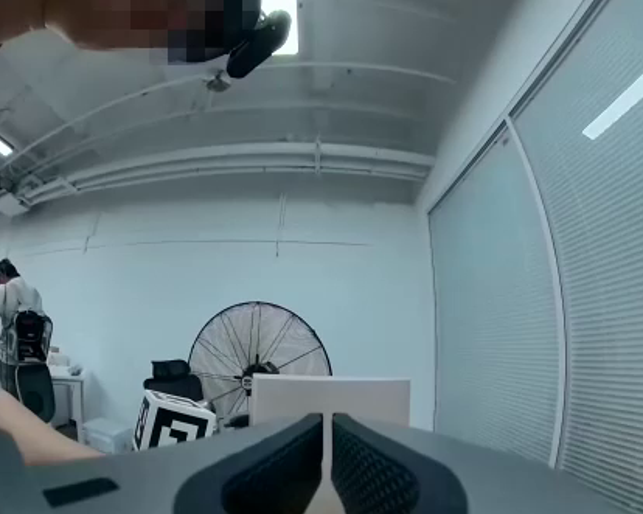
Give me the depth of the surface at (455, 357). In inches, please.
Approx. 56.2 inches.
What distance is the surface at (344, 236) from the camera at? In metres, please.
Approx. 2.349 metres.
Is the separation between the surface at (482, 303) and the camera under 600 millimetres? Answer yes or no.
No.
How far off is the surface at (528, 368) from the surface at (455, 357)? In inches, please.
Approx. 26.3 inches.
